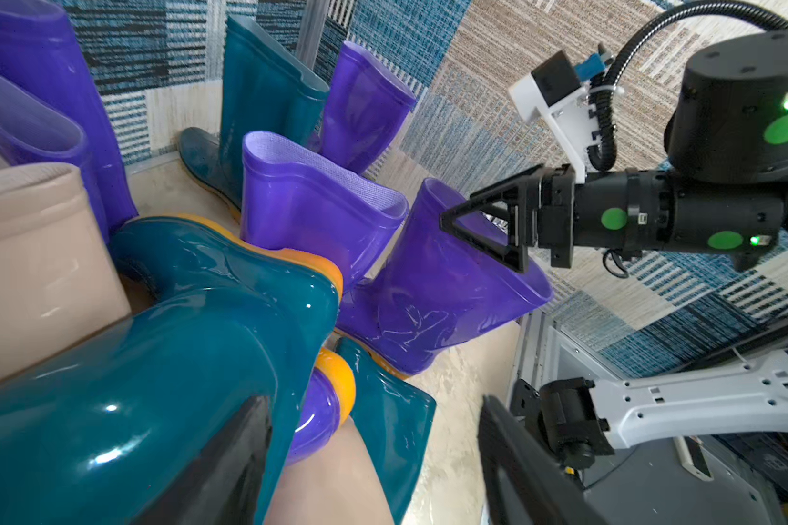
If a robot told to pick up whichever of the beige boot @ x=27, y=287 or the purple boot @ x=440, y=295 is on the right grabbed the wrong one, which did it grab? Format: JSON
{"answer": "the beige boot"}
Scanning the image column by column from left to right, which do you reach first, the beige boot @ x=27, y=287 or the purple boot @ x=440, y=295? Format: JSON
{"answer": "the beige boot"}
